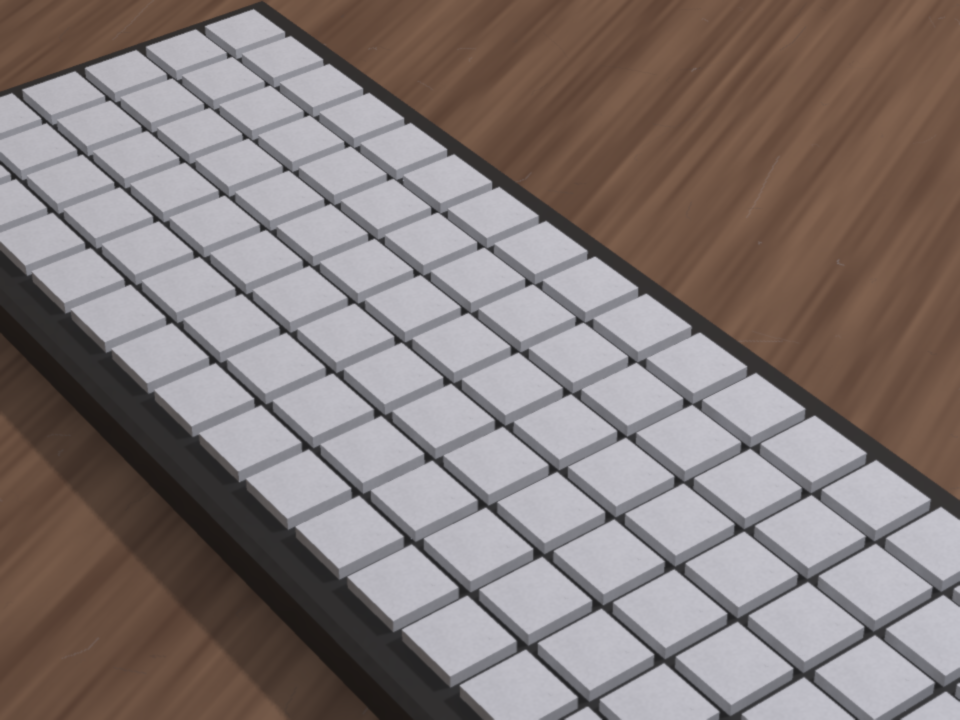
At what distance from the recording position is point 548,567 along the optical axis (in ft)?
1.531

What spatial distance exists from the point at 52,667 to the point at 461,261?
0.146 meters

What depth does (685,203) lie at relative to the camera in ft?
1.976

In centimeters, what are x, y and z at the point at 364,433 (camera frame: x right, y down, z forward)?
(-2.5, 1.6, 50.0)

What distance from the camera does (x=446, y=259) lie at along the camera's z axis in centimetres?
55.5

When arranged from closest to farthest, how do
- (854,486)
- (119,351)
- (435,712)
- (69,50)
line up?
(435,712) < (854,486) < (119,351) < (69,50)

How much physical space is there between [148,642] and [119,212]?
13.5cm

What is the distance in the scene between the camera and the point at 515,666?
1.458ft

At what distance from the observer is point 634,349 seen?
0.525 m

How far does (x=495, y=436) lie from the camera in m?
0.500

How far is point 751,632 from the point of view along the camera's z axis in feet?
1.496

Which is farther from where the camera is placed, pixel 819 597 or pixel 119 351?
pixel 119 351

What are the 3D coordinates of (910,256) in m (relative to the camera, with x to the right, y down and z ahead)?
(0.109, -0.026, 0.583)

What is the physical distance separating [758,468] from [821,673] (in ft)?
0.201

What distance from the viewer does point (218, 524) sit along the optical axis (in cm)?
48.5

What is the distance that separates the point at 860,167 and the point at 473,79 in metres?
0.113

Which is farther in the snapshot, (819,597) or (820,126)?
(820,126)

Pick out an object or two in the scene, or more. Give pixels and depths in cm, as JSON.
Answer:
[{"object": "keyboard", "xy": [451, 408], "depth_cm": 50.7}]
